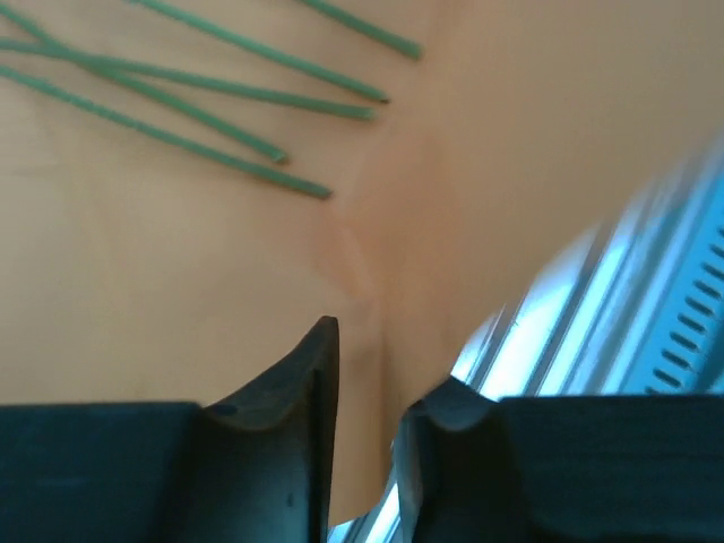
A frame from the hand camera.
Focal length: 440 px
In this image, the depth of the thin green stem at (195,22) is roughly 22.2 centimeters.
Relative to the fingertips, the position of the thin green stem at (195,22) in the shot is higher.
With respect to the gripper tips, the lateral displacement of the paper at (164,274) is 9.5 centimeters left.
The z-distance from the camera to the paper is 21.3 centimeters.
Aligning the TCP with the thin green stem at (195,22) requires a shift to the left.
